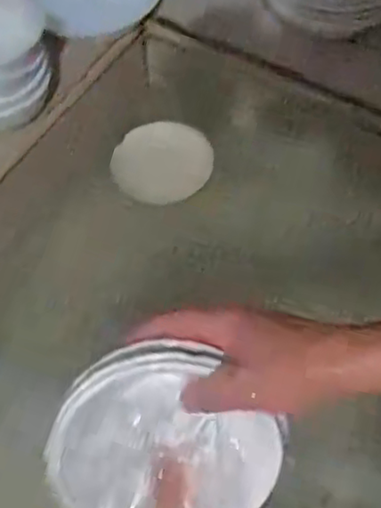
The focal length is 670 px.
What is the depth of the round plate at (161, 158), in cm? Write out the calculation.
Endpoints: (109, 163), (213, 163)
True size: about 11.3 cm
Size in the image = 213 - 109 = 104 px
Distance from the camera = focal length * true size / size in the image = 670 * 11.3 / 104 = 72.8 cm
